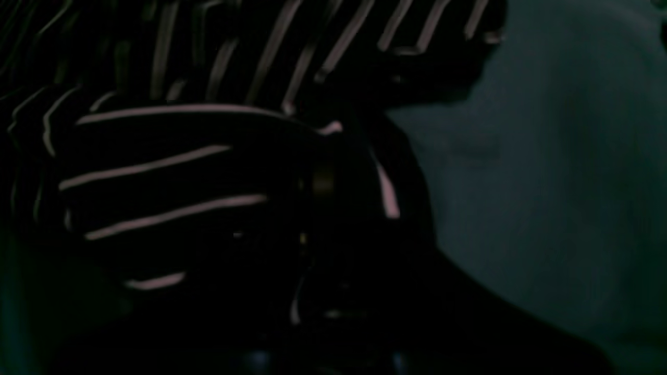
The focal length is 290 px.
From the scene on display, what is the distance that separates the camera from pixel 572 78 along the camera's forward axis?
18.5 centimetres

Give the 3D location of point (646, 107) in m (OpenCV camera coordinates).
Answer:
(0.199, -0.051, 0.178)

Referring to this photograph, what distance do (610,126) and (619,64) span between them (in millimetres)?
46

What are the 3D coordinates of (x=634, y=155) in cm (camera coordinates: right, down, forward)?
(18.5, -2.0, 17.3)

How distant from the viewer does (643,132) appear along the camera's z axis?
6.89 inches

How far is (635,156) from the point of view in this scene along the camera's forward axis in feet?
0.57

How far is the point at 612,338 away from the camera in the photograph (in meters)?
0.15

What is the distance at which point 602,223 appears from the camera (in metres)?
0.17

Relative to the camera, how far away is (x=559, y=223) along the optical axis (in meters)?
0.17

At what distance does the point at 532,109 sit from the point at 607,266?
10.2 centimetres

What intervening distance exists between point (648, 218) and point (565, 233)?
5.0 centimetres

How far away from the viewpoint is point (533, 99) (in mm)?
184

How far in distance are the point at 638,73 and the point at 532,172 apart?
0.10 metres

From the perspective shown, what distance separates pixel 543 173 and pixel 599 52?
0.10 metres

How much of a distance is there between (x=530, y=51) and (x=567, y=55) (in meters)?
0.02

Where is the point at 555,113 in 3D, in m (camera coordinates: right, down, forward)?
(0.141, -0.047, 0.181)

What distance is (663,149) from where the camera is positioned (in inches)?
6.78

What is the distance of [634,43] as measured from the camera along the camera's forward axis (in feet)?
0.61
